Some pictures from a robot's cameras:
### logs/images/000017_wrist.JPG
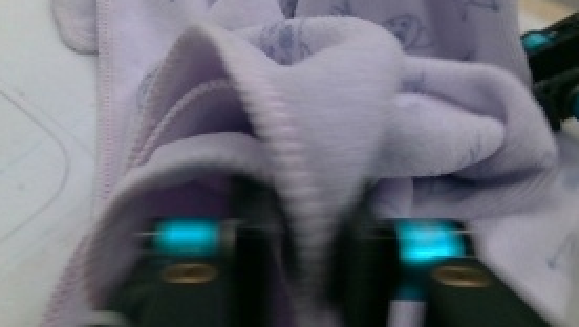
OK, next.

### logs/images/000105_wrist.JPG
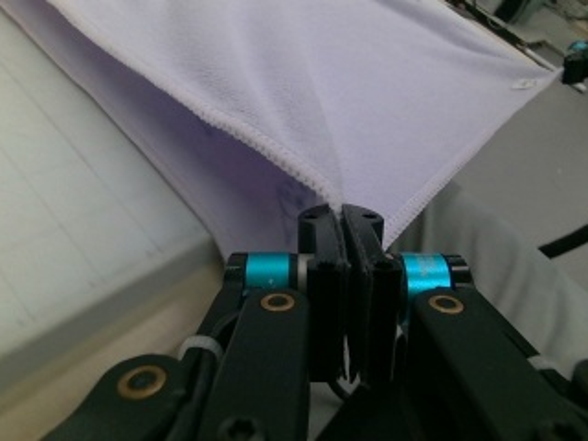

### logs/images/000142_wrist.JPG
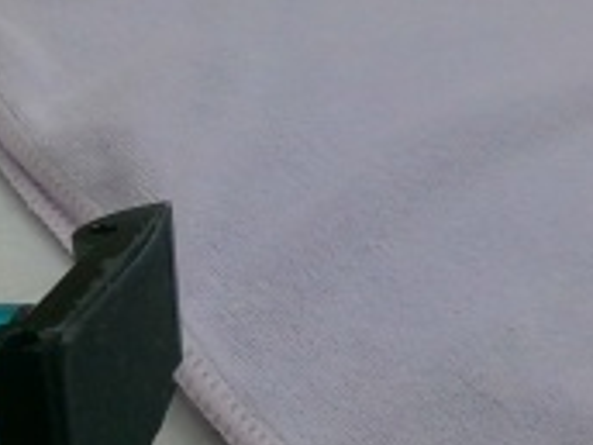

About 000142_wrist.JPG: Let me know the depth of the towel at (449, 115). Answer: 256 millimeters.
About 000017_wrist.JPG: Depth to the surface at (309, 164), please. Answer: 90 millimeters.
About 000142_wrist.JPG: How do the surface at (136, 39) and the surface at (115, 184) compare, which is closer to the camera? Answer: The surface at (115, 184).
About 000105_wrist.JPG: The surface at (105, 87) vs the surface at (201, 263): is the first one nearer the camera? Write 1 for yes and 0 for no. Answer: 0
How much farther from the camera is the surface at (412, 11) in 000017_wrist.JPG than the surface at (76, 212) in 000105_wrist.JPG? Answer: 77 millimeters.
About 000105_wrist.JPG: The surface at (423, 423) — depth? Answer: 70 millimeters.
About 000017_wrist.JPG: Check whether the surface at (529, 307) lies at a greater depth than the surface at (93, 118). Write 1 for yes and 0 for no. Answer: 0
